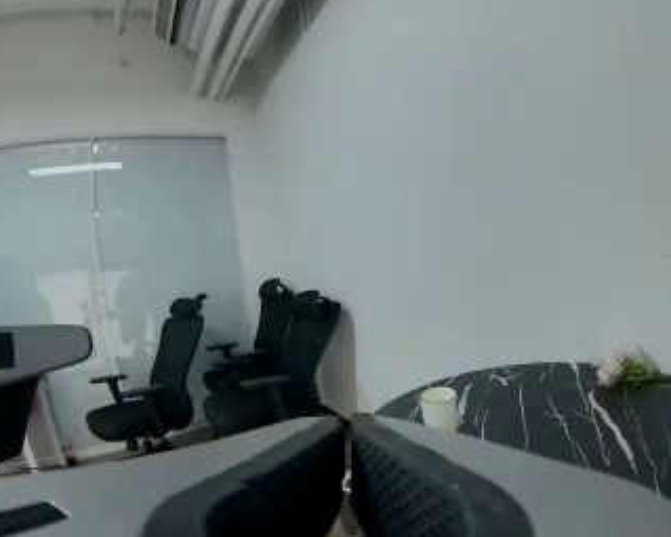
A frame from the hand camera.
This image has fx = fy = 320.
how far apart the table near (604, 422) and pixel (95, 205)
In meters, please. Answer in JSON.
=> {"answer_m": 3.25}
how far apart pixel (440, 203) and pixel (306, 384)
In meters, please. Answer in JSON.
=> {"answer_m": 1.30}
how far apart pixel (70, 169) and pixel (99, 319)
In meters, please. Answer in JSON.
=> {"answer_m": 1.27}
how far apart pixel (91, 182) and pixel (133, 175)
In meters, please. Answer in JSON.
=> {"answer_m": 0.36}
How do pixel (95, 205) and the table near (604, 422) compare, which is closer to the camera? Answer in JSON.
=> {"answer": "table near (604, 422)"}
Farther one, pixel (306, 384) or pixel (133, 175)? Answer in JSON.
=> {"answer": "pixel (133, 175)"}
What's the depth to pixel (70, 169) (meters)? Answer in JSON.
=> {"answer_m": 2.19}
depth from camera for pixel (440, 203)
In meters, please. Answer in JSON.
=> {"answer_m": 1.26}
